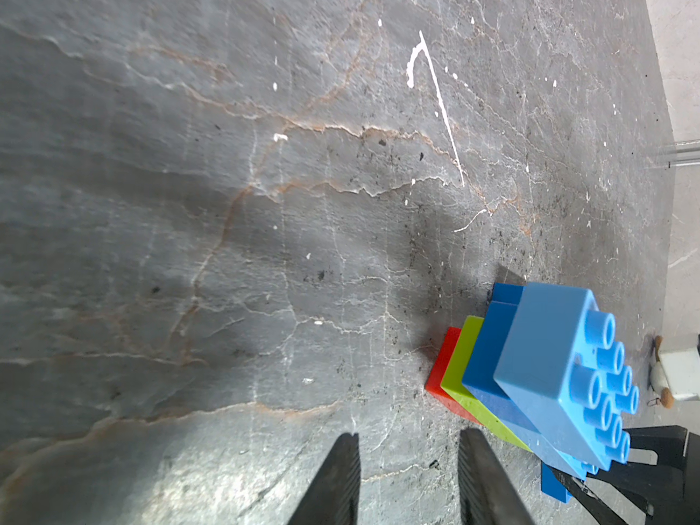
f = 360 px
> Which object has the greater depth, the point at (598, 398) or the point at (443, 486)?
The point at (443, 486)
> Which object has the greater depth, the point at (656, 513) or the point at (86, 214)?
The point at (656, 513)
> Which object has the greater depth, the point at (41, 260) or the point at (505, 153)?
The point at (505, 153)
> How far into the scene is the point at (595, 12), counting from the camera?
11.6 in
> The point at (443, 486) is how far from the point at (656, 513)?
5.3 in
> Next, the distance between the point at (598, 398) and the point at (86, 214).
5.3 in
